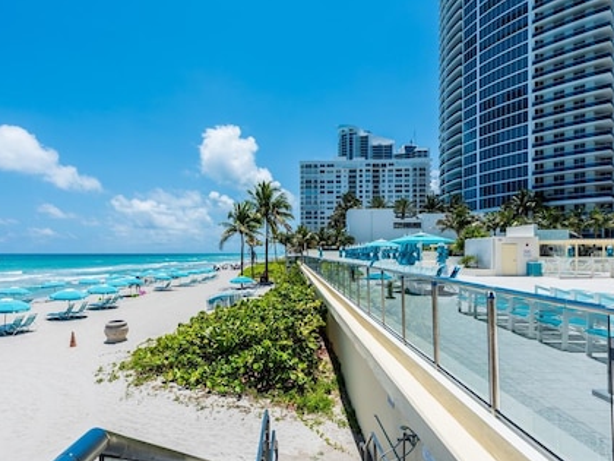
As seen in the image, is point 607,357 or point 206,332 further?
point 206,332

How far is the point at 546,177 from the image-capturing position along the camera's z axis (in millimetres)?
82439

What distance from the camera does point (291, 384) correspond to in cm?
1131

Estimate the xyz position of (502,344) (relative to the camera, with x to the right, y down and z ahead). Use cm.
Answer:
(156, 92, 345)

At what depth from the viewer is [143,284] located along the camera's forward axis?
53.3 metres

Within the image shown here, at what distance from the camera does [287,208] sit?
4631 cm

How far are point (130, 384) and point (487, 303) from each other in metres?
11.2

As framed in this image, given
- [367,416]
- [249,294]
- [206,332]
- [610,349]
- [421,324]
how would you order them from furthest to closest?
[249,294] > [206,332] > [367,416] > [421,324] > [610,349]

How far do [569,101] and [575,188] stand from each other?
15.5m

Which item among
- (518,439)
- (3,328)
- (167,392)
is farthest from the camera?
(3,328)

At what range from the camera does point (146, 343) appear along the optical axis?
53.5 ft

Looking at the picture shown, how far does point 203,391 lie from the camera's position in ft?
37.1

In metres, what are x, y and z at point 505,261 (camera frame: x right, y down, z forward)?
(12.96, 2.12, 28.73)

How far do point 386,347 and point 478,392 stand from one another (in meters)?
2.59

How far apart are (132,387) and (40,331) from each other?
13423 mm

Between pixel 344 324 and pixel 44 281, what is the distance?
6869 centimetres

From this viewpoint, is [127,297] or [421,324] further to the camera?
[127,297]

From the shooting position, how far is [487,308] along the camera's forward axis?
143 inches

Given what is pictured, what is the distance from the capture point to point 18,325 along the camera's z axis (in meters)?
21.0

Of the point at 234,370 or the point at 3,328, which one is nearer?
the point at 234,370

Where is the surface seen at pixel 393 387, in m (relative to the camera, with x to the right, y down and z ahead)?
(1.01, 1.84, 4.90)

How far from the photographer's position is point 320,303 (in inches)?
624

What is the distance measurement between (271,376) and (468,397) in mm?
8436
